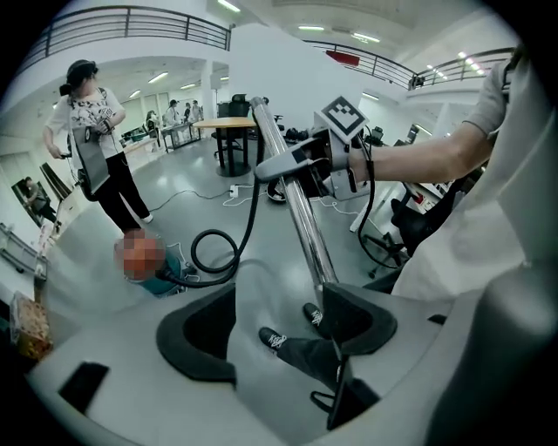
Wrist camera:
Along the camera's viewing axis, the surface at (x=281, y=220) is 4.5 ft out.
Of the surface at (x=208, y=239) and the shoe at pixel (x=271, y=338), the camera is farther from the surface at (x=208, y=239).
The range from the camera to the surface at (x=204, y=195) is 5.0 ft.
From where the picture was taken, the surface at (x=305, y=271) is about 3.3 ft away.
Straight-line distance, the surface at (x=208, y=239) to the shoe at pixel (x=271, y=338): 3.1 ft.
